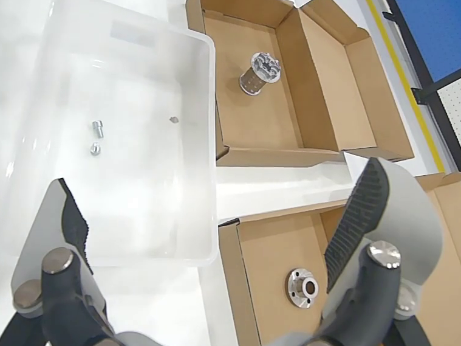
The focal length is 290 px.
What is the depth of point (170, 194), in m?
0.393
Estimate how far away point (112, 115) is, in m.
0.393
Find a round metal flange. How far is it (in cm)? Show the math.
Position in the image: (300, 282)
Opposite edges: (302, 268), (302, 307)
Apparent size = 307 - 268 = 39 px
True size ≈ 5.3 cm
Depth = focal length · true size / apparent size = 290 · 5.3 / 39 = 39.4 cm
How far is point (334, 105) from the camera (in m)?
0.588
